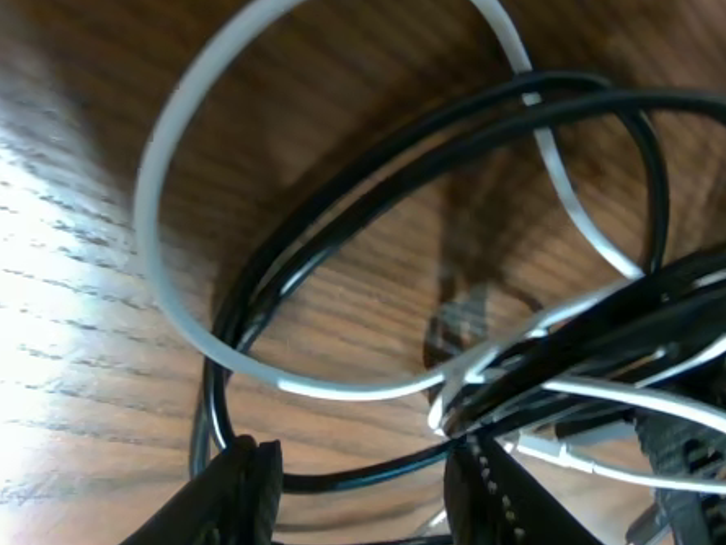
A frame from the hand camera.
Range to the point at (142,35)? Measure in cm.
Approximately 7.4 cm.

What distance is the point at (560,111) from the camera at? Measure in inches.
Approximately 3.9 in.

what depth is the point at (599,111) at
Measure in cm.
Approximately 10.2 cm.

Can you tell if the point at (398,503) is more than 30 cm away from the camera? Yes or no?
No.

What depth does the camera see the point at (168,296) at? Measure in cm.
Approximately 9.9 cm.

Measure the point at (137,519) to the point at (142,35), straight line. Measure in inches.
Approximately 4.8 in.

